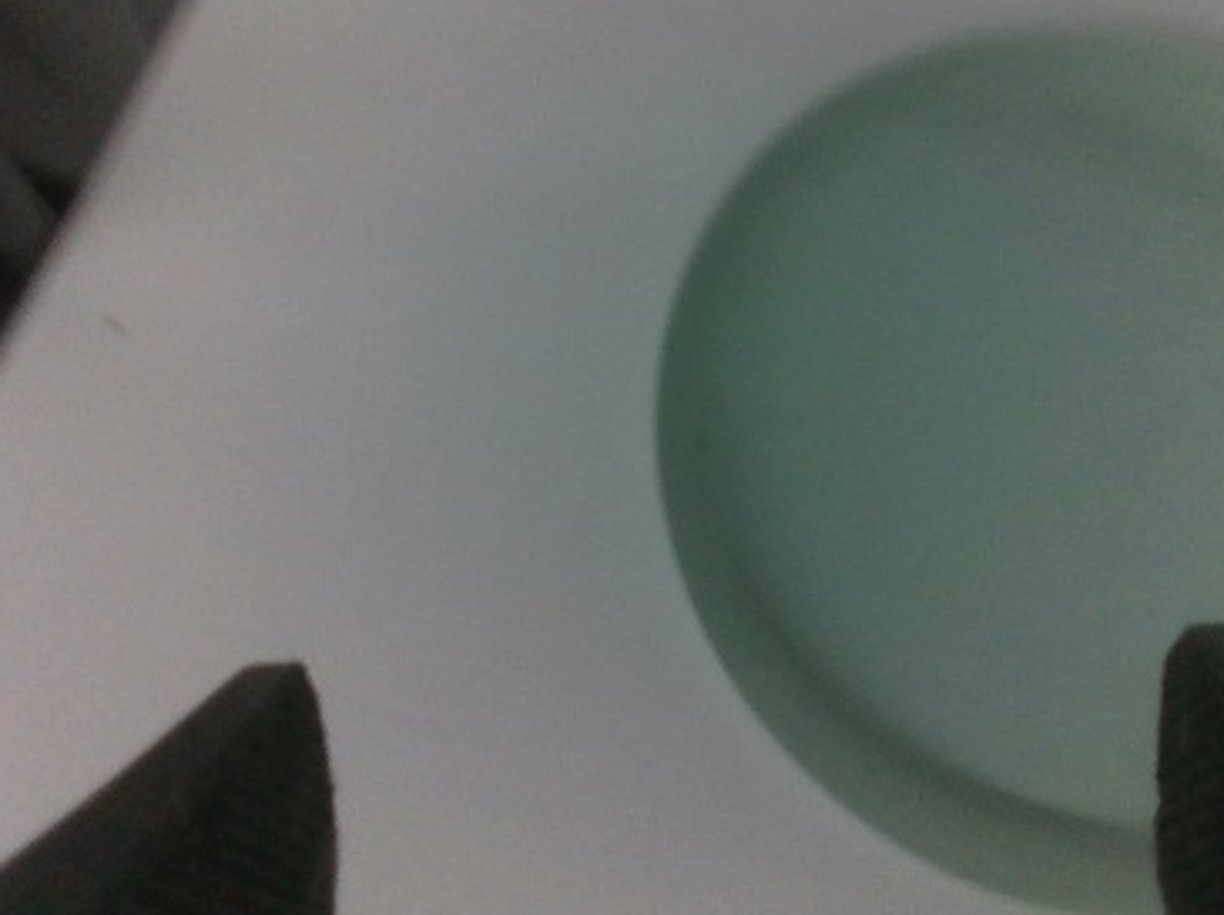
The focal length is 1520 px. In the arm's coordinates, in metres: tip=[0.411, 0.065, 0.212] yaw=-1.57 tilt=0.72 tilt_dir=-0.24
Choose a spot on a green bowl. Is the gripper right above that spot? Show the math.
Green bowl: pixel (1108, 447)
Spot straight below the gripper: (553, 842)
Gap right in the picture ~ 0.119 m
Gap up in the picture ~ 0.080 m
Picture right, in the arm's axes = (cos(yaw), sin(yaw)) = (cos(-1.57), sin(-1.57)) = (0.001, -1.000)
Picture up, in the arm's axes = (-sin(yaw), cos(yaw)) = (1.000, 0.001)
Move = gap right * picture right + gap up * picture up = 0.119 * (0.001, -1.000) + 0.080 * (1.000, 0.001) = (0.080, -0.119) m
Goal = tip + move = (0.411, 0.065) + (0.080, -0.119) = (0.491, -0.054) m
Length of the move = sqrt(0.080**2 + (-0.119)**2) = 0.143 m
Lined up (within 0.02 m)? 0.143 >= 0.02, so no
